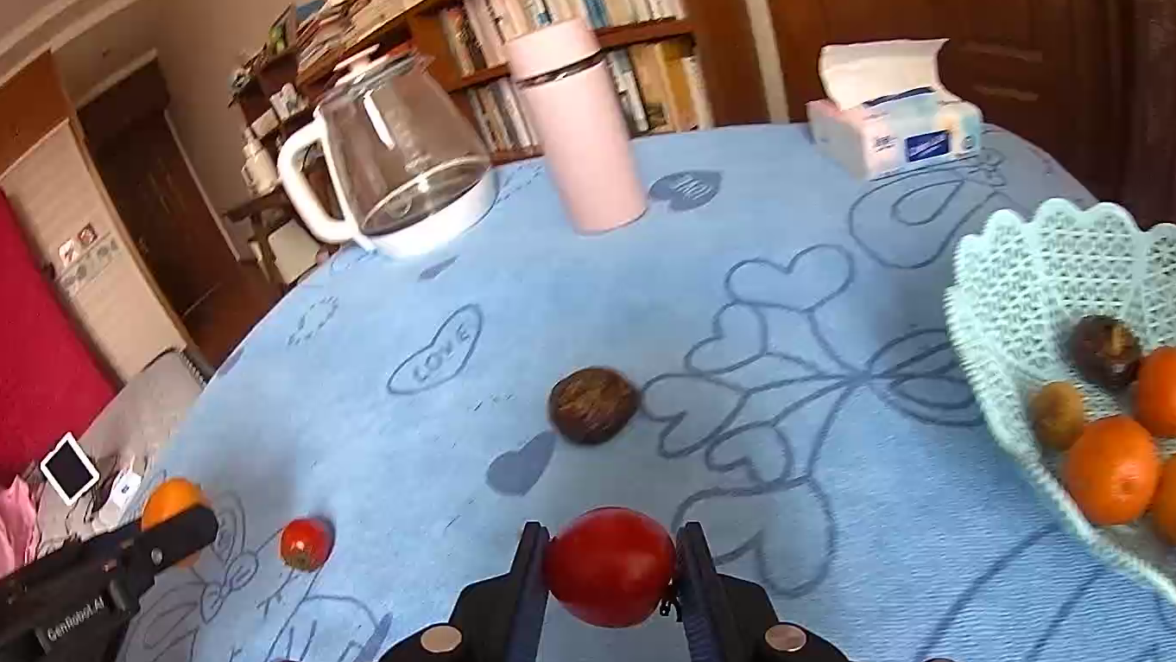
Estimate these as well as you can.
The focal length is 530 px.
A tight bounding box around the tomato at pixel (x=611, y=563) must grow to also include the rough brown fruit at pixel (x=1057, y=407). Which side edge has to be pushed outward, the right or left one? Right.
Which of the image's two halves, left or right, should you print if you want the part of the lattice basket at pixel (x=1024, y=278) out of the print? Left.
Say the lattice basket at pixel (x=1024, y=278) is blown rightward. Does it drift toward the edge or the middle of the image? The edge.
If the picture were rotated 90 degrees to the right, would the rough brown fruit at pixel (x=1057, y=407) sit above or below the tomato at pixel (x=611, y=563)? Below.
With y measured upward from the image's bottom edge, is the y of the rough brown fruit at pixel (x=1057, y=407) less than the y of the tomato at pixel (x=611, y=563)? No.
